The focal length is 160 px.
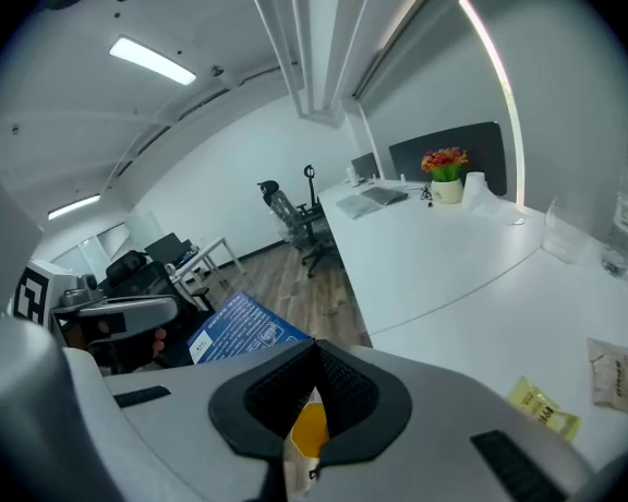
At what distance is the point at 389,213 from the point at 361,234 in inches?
6.92

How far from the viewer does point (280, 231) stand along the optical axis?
5.846 feet

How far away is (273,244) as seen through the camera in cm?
325.7

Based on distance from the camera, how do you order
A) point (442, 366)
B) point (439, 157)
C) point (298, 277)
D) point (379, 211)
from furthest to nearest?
point (298, 277) > point (379, 211) > point (439, 157) > point (442, 366)

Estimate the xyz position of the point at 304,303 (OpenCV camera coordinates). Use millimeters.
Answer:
(-88, 498, 1505)

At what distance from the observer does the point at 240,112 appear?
2.280 m

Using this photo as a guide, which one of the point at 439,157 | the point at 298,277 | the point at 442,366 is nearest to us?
the point at 442,366

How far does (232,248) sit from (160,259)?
167.5cm

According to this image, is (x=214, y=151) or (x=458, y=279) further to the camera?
(x=214, y=151)

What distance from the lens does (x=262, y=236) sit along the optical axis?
10.432 feet

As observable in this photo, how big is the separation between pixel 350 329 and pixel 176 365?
45.56 inches

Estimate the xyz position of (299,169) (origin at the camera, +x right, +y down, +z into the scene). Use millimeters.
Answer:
(-254, -1403, 2696)

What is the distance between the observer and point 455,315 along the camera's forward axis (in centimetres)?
18.4

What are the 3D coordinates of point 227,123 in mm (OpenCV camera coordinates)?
(-1523, -2259, 2336)

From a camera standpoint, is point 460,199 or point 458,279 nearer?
point 458,279

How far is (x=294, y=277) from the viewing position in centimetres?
200.0

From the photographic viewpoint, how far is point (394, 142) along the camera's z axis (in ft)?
4.507

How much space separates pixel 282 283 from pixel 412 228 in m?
1.754

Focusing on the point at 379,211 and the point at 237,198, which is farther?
the point at 237,198

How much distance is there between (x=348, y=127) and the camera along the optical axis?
1872mm

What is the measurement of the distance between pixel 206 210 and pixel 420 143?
11.447 feet

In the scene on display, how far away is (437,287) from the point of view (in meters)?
0.240

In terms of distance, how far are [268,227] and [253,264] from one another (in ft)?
2.511
